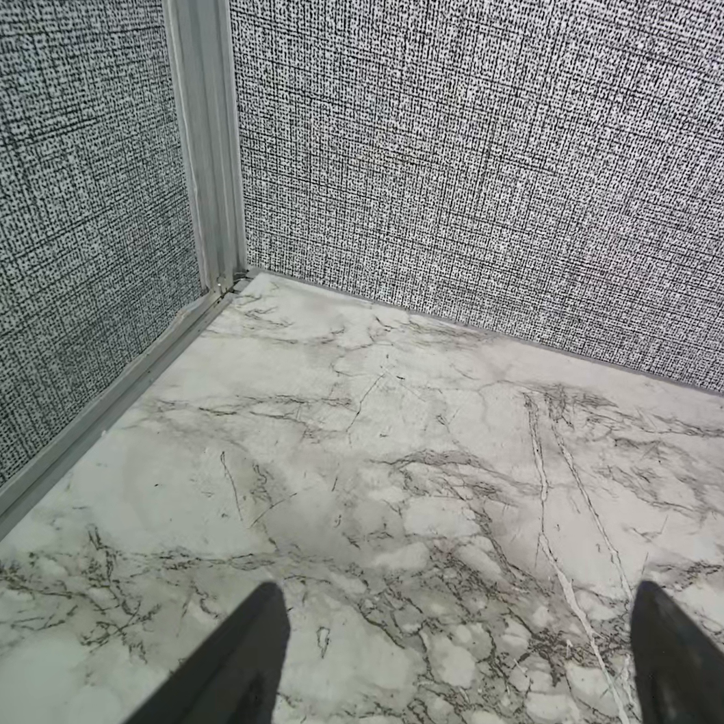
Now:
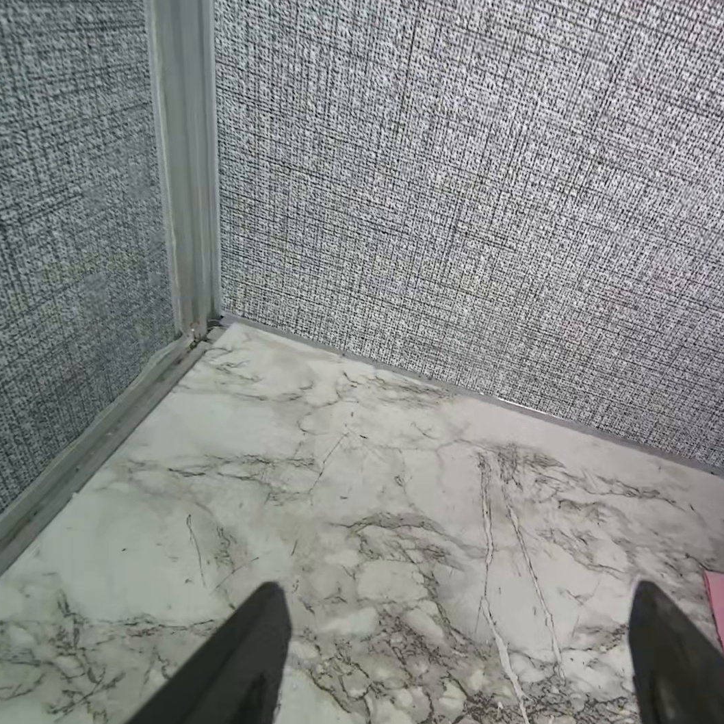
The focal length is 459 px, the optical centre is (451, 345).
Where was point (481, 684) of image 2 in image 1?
[546, 621]
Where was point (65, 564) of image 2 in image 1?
[96, 499]
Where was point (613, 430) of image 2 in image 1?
[665, 373]
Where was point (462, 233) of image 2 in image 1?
[496, 157]
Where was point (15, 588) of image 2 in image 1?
[45, 521]
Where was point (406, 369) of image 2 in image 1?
[441, 316]
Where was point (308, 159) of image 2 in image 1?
[330, 85]
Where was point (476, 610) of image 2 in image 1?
[534, 546]
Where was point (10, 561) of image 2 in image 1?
[40, 496]
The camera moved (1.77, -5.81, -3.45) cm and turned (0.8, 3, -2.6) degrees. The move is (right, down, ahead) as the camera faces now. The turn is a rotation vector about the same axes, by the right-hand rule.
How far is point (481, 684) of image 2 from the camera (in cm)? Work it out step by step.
Match in image 1: (546, 621)
Lens distortion: small, but non-square pixels can throw off triangulation
Estimated depth ≈ 35.0 cm
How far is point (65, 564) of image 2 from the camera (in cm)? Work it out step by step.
Match in image 1: (96, 499)
Lens distortion: small, but non-square pixels can throw off triangulation
Estimated depth ≈ 33.1 cm
